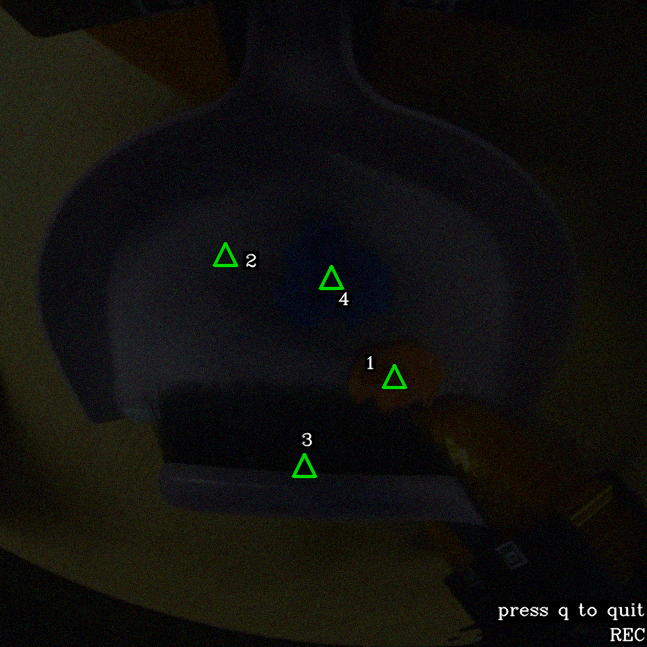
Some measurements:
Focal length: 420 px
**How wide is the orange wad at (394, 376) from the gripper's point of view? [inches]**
1.6

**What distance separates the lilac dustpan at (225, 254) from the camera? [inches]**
6.3

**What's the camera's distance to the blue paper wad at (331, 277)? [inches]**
6.2

